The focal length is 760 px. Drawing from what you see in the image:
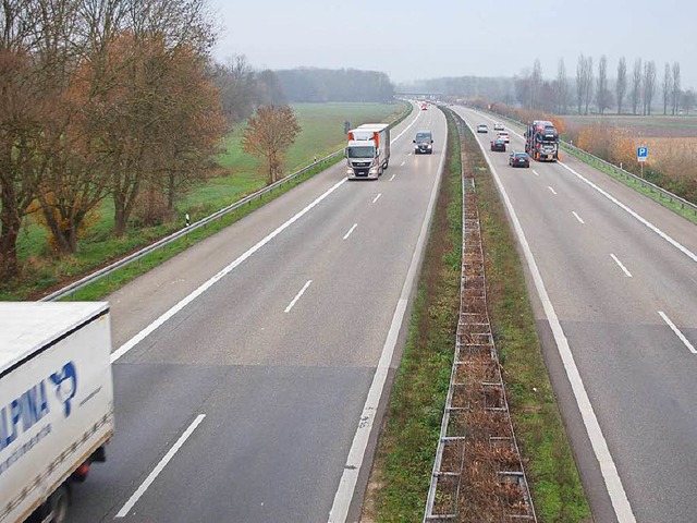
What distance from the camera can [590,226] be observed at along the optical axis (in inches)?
1223

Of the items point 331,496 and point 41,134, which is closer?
point 331,496

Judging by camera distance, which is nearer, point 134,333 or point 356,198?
point 134,333

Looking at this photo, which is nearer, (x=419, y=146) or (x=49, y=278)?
(x=49, y=278)

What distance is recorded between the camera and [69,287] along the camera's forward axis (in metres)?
19.4

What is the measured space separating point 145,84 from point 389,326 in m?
19.2

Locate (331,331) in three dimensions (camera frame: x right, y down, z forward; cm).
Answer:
(-39, 164, 1764)

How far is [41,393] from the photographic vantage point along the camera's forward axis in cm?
861

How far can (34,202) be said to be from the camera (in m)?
31.6

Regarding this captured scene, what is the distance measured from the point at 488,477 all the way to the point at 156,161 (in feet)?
87.6

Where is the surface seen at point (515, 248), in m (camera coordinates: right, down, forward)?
(5.87, -0.44, 26.56)

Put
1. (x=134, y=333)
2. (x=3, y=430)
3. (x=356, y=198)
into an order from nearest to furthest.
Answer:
(x=3, y=430) < (x=134, y=333) < (x=356, y=198)

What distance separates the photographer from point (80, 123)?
27.8 meters

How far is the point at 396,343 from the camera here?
54.9ft

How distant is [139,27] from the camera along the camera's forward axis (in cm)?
3391

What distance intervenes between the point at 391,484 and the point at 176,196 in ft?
114

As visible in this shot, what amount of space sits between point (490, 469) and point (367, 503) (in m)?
1.92

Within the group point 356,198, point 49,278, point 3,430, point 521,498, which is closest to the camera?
point 3,430

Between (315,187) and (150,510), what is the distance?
32878mm

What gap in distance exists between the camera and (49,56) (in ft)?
89.4

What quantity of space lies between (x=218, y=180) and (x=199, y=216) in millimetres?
26498

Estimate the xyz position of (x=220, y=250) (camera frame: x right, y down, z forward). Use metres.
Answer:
(-4.44, -0.40, 26.25)

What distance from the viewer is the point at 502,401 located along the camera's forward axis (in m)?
13.5
